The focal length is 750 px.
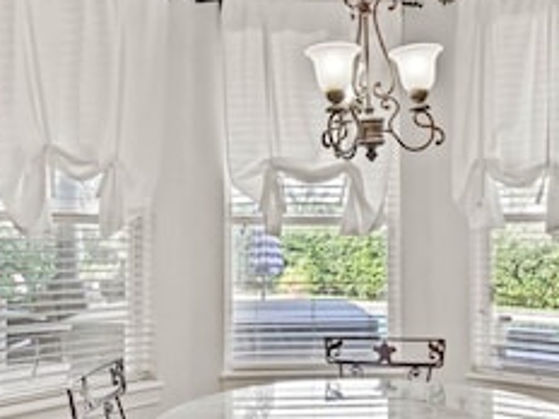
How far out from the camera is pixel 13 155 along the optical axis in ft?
9.64

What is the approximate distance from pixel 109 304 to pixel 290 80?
1.35 m

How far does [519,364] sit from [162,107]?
2.07 metres

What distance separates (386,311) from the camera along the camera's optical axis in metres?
3.75

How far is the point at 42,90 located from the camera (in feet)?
9.99

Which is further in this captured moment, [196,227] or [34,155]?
[196,227]

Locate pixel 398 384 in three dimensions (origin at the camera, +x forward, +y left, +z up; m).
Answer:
(2.85, -0.47, -0.68)

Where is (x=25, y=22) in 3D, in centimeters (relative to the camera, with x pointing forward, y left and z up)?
(299, 98, 72)

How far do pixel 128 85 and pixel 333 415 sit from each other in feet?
5.75

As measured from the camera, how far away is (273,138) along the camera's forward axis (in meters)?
3.63

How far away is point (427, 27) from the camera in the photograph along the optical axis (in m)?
3.76

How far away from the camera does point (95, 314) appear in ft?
11.0

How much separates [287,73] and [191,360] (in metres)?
1.47

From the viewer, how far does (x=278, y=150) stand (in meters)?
3.62

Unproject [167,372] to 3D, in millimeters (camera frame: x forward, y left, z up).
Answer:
(3544, 528, -778)

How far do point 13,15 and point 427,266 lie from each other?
2.18m

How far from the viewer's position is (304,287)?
3741mm

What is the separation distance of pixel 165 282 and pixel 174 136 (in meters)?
0.71

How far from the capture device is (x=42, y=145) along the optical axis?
3030 mm

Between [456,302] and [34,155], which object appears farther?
[456,302]
